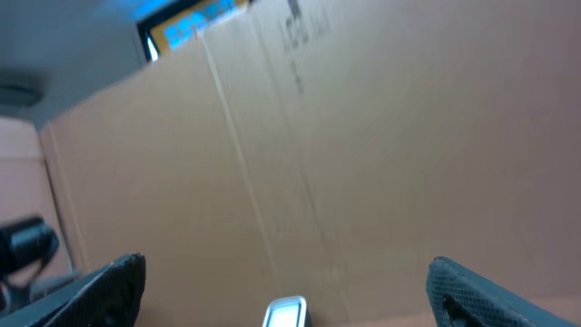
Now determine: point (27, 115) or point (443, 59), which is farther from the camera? Point (27, 115).
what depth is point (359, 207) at 635mm.
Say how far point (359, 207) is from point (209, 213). 383mm.
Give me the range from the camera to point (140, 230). 847mm.
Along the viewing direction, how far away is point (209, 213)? 762mm.
